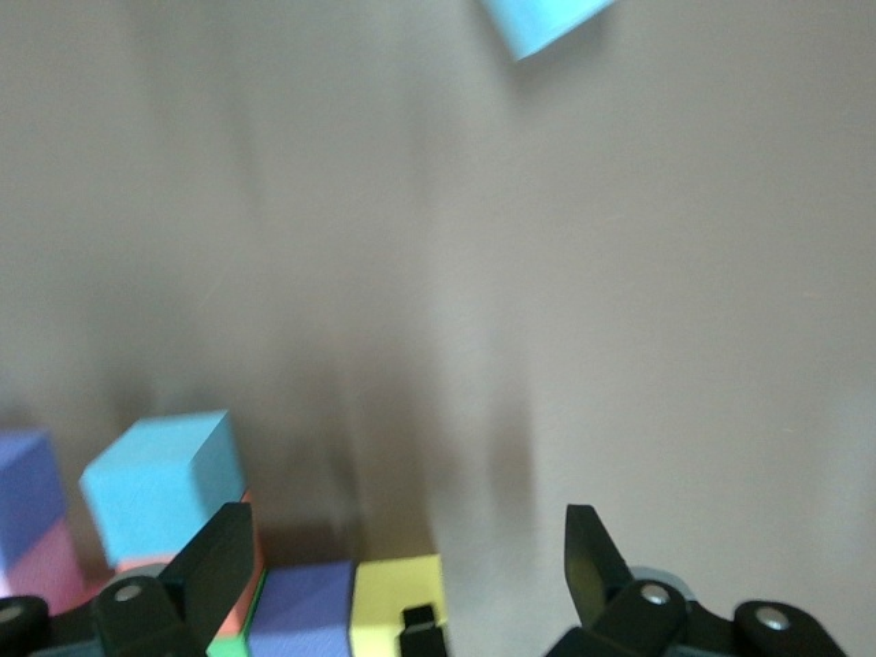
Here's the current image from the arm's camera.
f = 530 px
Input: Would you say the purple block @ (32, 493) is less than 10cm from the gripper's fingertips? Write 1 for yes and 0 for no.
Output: 0
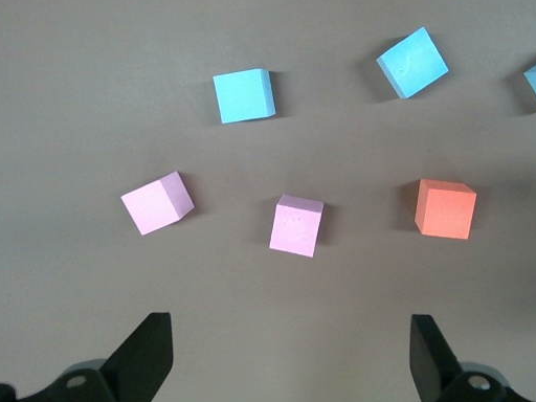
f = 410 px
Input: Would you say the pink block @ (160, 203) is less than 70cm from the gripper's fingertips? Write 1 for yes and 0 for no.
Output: 1
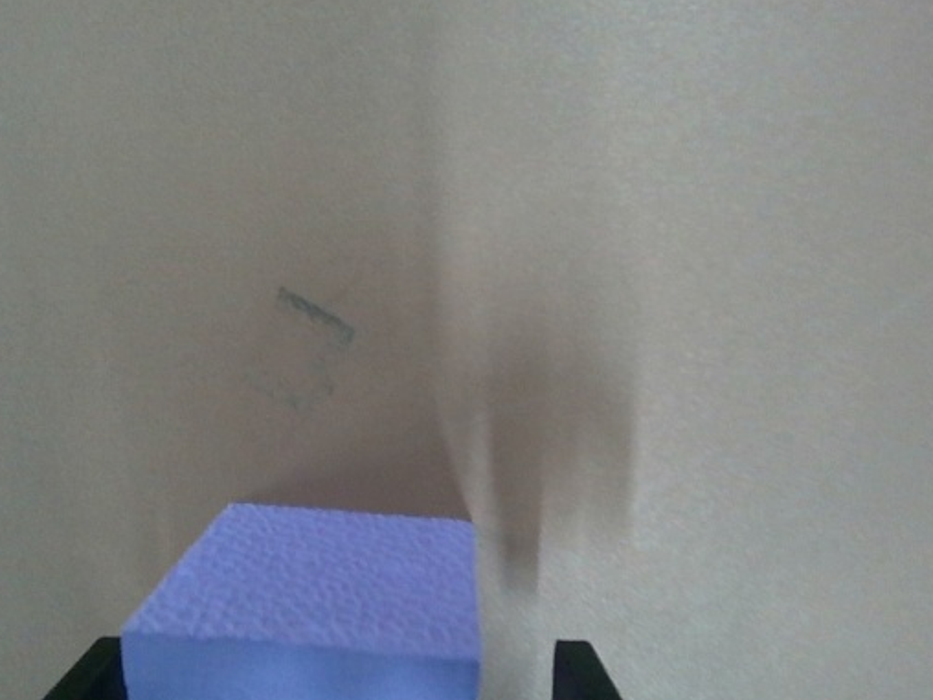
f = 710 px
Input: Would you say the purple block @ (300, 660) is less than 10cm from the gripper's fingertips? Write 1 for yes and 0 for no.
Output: 1
